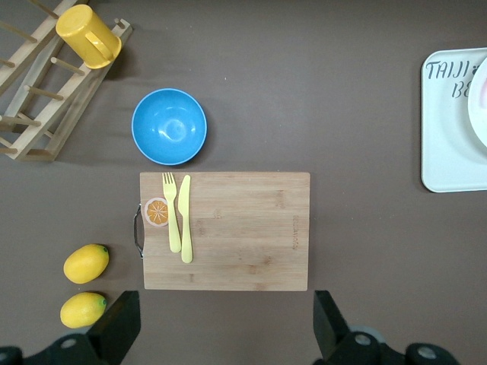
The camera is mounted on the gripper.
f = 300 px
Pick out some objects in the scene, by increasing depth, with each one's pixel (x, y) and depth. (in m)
yellow mug: [79, 26]; 0.443 m
wooden mug rack: [23, 137]; 0.496 m
yellow lemon: [87, 262]; 0.553 m
yellow lemon: [82, 309]; 0.558 m
blue bowl: [169, 126]; 0.561 m
white tray: [454, 159]; 0.566 m
yellow fork: [170, 191]; 0.568 m
yellow knife: [183, 202]; 0.570 m
orange slice: [156, 211]; 0.573 m
wooden cutting board: [249, 230]; 0.575 m

